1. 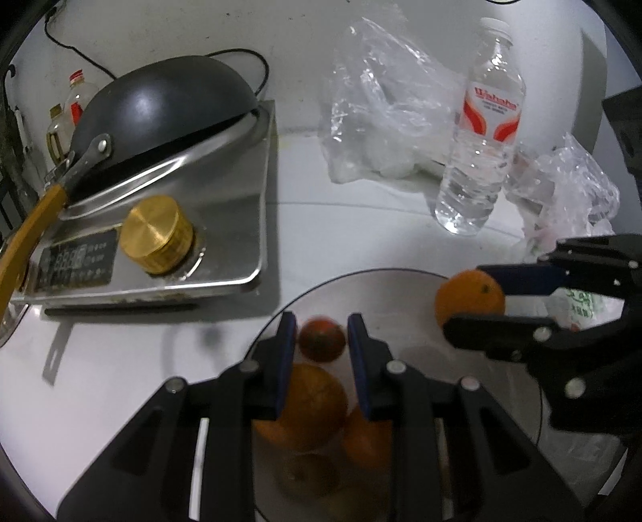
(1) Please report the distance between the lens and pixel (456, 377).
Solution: 126 mm.
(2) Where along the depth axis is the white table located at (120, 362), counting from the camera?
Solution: It's about 136 mm away.
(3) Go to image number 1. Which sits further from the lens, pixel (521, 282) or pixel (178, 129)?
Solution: Pixel (178, 129) is farther.
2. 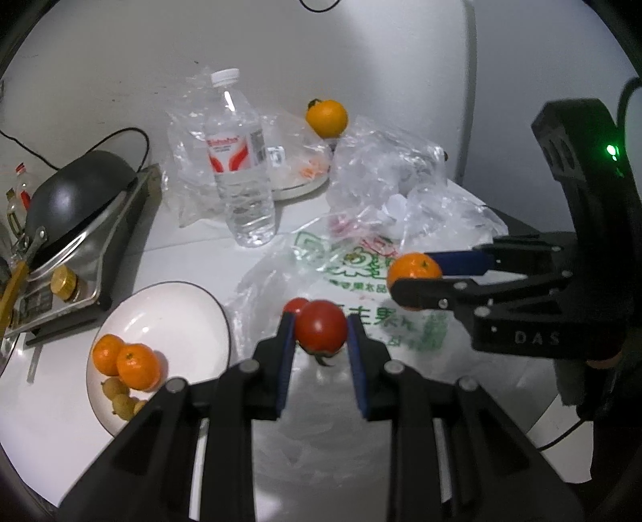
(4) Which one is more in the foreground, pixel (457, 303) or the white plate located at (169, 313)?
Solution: It looks like pixel (457, 303) is nearer.
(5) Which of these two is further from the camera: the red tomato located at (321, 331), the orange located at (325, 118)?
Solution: Looks like the orange.
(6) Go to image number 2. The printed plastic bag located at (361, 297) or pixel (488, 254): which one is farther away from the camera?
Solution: The printed plastic bag located at (361, 297) is further away.
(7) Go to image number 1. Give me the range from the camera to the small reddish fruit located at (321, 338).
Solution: Looks like 110 mm.
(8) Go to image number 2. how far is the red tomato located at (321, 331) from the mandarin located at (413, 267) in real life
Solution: Around 82 mm.
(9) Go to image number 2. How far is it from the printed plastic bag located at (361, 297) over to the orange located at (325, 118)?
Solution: I get 407 mm.
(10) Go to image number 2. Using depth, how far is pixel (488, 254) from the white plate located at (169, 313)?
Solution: Roughly 304 mm in a straight line.
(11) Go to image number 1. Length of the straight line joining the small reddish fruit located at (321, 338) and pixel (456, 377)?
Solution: Roughly 96 mm in a straight line.
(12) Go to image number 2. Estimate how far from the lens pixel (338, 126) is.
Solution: It's roughly 484 mm from the lens.
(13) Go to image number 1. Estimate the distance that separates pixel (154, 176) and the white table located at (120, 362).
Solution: About 154 mm apart.
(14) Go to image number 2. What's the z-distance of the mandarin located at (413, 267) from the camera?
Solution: About 153 mm.
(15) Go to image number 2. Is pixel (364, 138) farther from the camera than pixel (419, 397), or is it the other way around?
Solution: The farther one is pixel (364, 138).
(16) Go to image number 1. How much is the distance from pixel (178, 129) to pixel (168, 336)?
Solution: Roughly 190 mm in a straight line.
